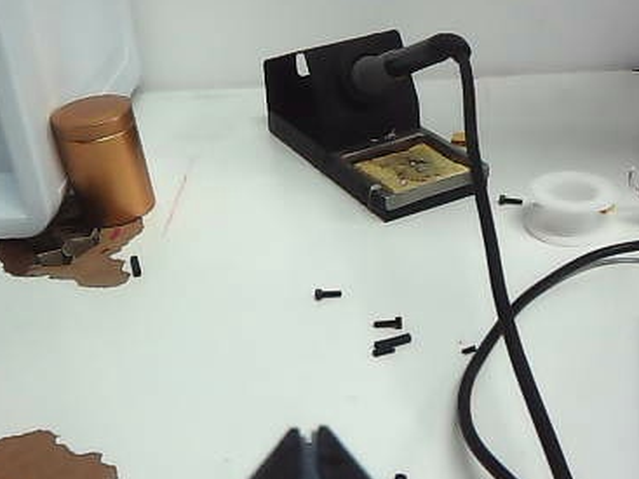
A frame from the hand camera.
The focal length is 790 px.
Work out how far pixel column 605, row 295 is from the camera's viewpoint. 404 mm
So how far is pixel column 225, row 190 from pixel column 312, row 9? 223 mm
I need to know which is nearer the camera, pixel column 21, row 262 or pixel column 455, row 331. Pixel column 455, row 331
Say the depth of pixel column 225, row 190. 515 mm
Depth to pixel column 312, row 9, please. 661 mm
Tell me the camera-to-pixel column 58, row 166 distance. 460 mm
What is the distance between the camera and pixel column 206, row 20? 656 mm
